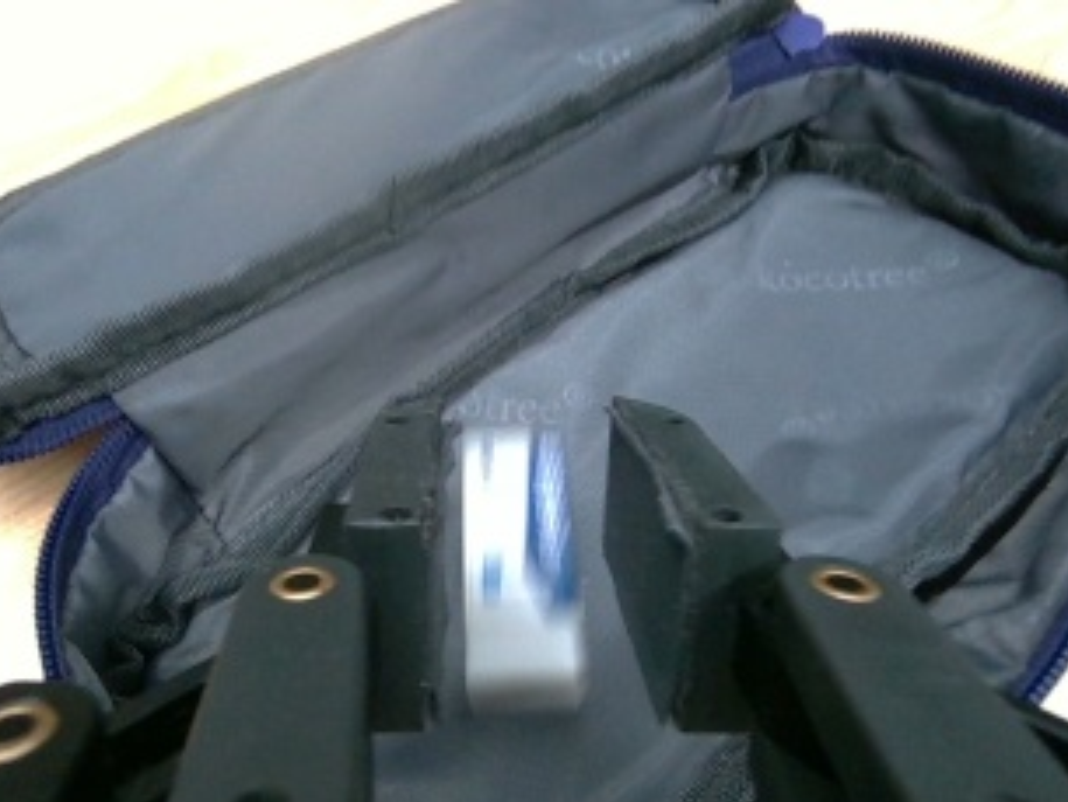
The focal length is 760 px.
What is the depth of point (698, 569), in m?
0.074
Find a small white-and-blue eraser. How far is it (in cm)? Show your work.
Pixel: (523, 586)
Edge pixels: (465, 568), (574, 566)
Apparent size = sqrt((574 - 465)**2 + (568 - 566)**2) = 109 px
Real size ~ 1.7 cm
Distance from the camera = focal length * real size / apparent size = 760 * 1.7 / 109 = 11.9 cm
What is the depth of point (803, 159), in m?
0.197
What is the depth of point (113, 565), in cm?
12.9
